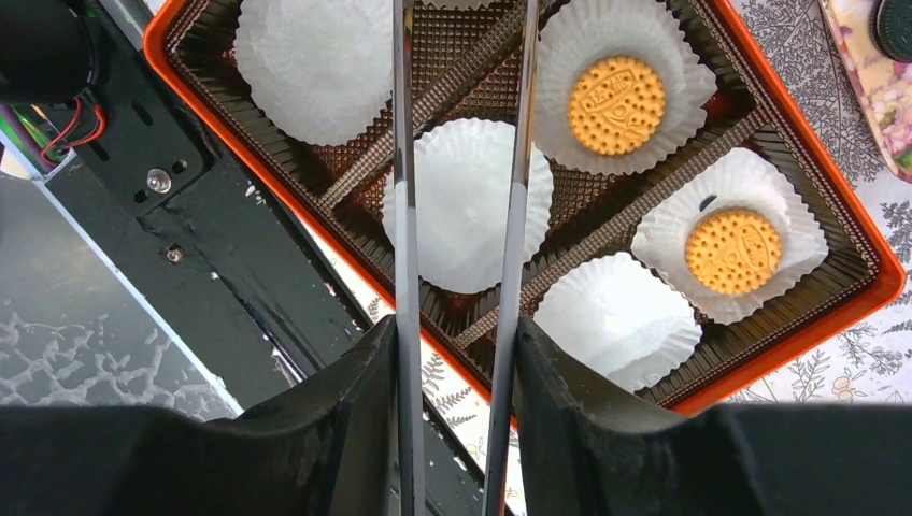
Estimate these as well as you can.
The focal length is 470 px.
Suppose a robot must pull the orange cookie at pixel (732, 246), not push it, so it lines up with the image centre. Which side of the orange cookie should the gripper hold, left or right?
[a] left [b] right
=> a
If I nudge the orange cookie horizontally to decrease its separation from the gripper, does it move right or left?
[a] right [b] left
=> b
